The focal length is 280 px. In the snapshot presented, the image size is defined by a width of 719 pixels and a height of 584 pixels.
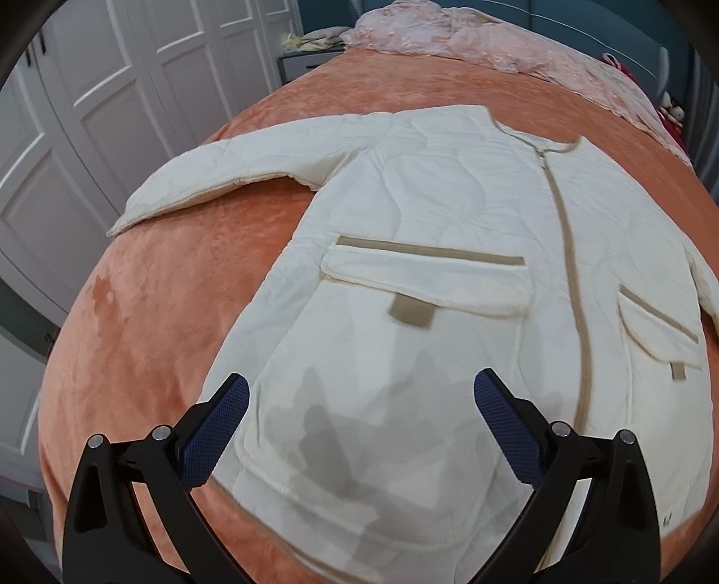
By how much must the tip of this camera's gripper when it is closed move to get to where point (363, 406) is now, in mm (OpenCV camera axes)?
(2, 29, 12)

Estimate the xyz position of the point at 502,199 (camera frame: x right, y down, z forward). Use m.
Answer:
(0.140, -0.090, 0.233)

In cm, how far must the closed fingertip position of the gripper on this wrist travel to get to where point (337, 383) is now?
3.1

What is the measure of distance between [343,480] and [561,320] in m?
0.18

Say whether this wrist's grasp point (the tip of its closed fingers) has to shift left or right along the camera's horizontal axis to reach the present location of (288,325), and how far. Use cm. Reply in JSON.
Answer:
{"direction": "left", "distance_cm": 4.7}

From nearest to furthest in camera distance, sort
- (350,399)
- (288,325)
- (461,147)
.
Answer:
(350,399), (288,325), (461,147)

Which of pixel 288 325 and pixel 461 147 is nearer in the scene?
pixel 288 325

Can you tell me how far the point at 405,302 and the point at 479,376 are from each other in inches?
3.27

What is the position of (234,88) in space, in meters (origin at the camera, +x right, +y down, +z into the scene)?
(-0.613, -1.001, 0.983)

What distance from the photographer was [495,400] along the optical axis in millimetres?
86

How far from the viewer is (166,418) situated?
15.3cm

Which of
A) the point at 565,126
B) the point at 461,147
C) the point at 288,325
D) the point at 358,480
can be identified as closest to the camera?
the point at 358,480

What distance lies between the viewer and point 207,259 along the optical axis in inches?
9.17

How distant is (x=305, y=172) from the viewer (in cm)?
25.2

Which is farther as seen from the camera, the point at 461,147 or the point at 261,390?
the point at 461,147

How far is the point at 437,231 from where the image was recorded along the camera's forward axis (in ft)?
0.70

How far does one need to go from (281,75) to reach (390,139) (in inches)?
61.22

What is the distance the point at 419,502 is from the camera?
0.363 ft

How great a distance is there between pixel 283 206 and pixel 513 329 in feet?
0.77

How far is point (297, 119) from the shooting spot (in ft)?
1.30

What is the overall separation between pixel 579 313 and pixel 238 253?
294 millimetres

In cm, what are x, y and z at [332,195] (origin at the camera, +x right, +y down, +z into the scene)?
(-2.4, -8.8, 24.1)

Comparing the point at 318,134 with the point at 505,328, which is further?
the point at 318,134

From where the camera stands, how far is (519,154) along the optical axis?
282mm

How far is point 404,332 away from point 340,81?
65.0 cm

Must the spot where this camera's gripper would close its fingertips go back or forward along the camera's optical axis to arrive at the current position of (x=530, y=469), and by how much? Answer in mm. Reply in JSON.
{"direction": "back", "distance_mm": 75}

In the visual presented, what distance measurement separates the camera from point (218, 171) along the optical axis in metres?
0.29
